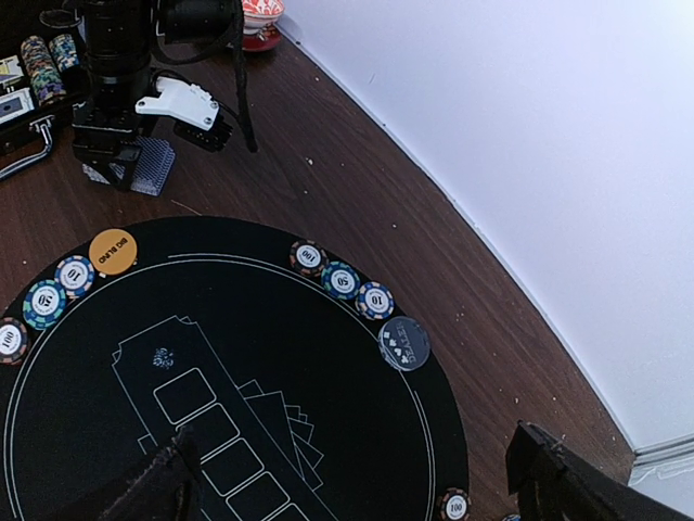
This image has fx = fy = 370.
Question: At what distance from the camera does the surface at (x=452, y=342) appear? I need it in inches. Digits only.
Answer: 16.6

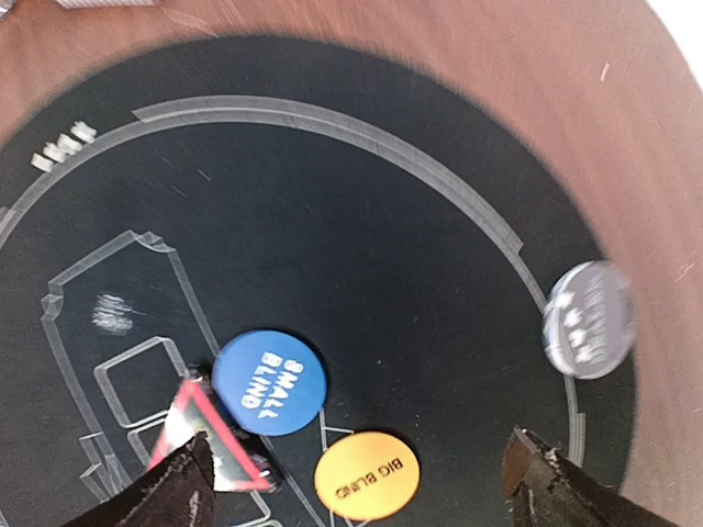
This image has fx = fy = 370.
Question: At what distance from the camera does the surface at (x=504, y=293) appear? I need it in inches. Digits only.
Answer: 6.6

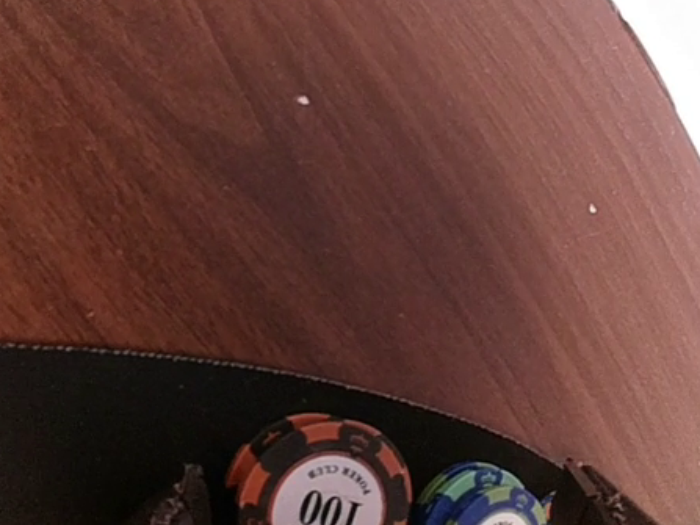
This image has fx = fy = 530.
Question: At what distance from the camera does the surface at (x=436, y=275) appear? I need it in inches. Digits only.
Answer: 5.7

